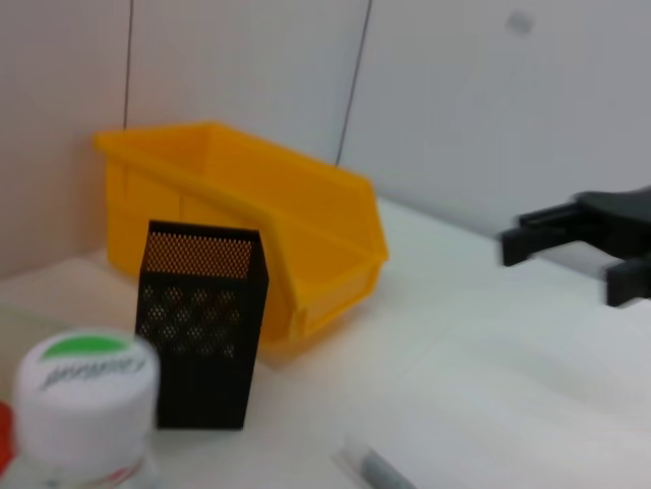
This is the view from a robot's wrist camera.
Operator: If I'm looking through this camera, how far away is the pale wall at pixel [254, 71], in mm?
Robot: Close to 680 mm.
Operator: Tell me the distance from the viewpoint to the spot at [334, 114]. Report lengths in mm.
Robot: Estimated at 865 mm.
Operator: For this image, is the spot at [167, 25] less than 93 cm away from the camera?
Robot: Yes.
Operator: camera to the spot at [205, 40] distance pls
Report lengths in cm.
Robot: 60.0 cm from the camera.
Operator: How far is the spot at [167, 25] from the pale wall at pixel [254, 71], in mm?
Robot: Around 143 mm.
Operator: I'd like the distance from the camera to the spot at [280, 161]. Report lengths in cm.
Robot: Around 56.8 cm.
